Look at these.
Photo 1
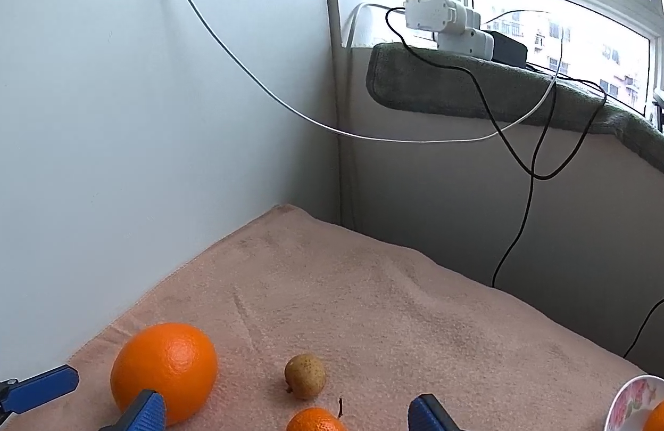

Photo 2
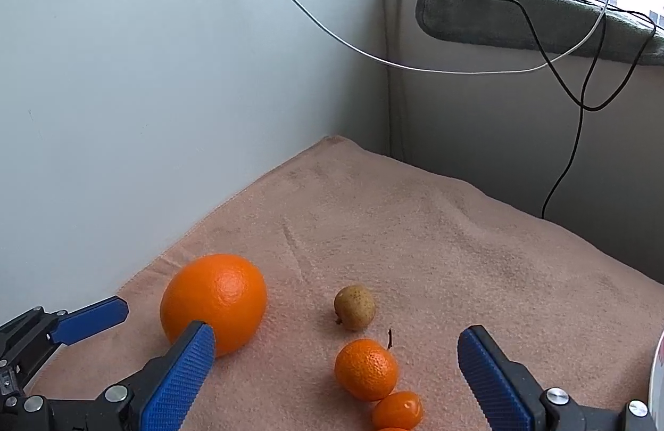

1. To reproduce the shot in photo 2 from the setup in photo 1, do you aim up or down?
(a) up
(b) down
(b) down
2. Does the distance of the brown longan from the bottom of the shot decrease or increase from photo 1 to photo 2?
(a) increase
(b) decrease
(a) increase
